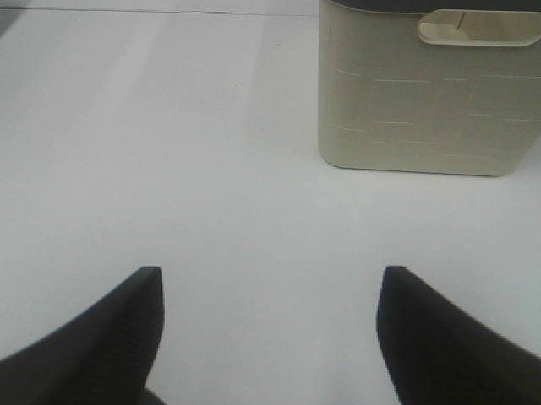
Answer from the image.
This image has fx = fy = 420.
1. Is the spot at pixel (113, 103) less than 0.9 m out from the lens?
yes
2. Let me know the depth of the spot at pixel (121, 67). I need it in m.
It's 0.585 m away.
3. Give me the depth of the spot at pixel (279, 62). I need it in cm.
59.2 cm.
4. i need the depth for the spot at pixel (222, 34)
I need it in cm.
That's 63.6 cm.
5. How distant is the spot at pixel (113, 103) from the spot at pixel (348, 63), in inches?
I'd say 12.7 in.
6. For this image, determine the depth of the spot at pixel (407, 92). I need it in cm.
About 36.7 cm.
